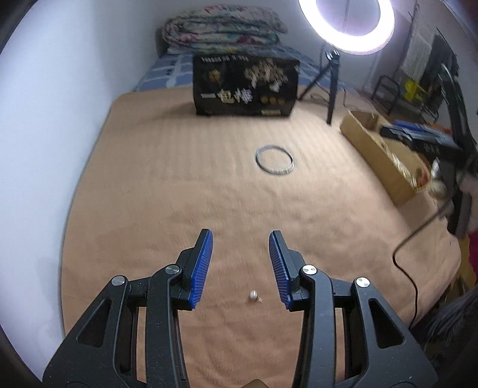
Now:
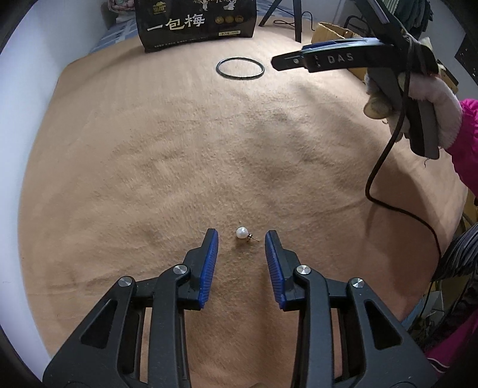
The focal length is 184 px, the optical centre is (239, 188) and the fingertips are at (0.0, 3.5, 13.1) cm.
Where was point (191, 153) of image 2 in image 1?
[229, 236]
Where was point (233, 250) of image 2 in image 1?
[246, 304]
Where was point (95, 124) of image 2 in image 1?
[151, 183]
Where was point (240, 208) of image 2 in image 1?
[255, 279]
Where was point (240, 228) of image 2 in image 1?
[252, 291]
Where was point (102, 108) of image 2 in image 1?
[157, 168]
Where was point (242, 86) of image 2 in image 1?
[273, 181]
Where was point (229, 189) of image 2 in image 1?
[251, 266]
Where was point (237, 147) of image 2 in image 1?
[261, 238]
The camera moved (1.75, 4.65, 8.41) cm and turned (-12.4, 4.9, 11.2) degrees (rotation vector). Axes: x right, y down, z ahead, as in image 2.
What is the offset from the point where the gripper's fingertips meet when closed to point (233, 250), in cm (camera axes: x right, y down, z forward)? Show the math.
Same point in image 1: (246, 304)
Lens distortion: too large to triangulate
Depth by eye ≈ 13.2 cm
Right of the camera ≈ -0.4 cm
Down from the camera ≈ 4.7 cm
From the fingertips = (right, down, depth) − fingertips = (-0.4, 4.7, 13.2) − (0.0, 3.5, 13.1) = (-0.4, 1.2, 0.1) cm
Is that point where the fingertips would close? maybe
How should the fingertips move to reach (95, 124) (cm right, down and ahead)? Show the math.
Same point in image 1: (151, 183)
Lens distortion: too large to triangulate
Depth by eye ≈ 17.3 cm
Right of the camera ≈ -18.7 cm
Down from the camera ≈ -8.3 cm
From the fingertips = (right, down, depth) − fingertips = (-18.7, -8.3, 17.3) − (0.0, 3.5, 13.1) = (-18.7, -11.8, 4.2) cm
Is that point where the fingertips would close? no
